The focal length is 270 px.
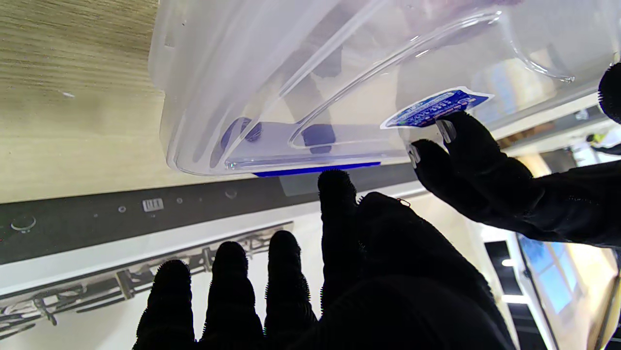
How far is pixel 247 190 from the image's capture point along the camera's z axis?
502mm

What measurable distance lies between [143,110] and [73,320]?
0.282m

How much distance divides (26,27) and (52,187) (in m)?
0.251

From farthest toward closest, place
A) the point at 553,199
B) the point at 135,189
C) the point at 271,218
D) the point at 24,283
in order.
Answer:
the point at 271,218 > the point at 135,189 > the point at 24,283 > the point at 553,199

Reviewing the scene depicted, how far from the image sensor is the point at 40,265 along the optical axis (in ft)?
0.983

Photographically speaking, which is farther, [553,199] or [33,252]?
[33,252]

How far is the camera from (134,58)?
0.457 feet

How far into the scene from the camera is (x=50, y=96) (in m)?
0.150

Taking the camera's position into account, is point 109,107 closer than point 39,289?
Yes

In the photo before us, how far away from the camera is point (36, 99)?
5.89 inches

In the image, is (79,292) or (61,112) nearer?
(61,112)

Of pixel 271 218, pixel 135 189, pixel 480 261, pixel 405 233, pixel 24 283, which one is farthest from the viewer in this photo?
pixel 480 261

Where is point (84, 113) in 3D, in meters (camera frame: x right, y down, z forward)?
(-0.144, -0.042, 0.174)

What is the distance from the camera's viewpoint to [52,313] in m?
0.292

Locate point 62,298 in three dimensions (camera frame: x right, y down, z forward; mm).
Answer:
(-275, 140, 301)

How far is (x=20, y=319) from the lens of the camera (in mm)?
274

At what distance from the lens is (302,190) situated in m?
0.582

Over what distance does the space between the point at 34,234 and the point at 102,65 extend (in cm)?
29.7

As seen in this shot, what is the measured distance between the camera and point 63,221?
32.7 cm

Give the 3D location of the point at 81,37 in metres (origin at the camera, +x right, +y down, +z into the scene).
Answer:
(-0.100, -0.063, 0.119)

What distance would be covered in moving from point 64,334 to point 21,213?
14.9cm

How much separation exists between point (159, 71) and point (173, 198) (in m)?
0.306

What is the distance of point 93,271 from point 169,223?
0.346 ft
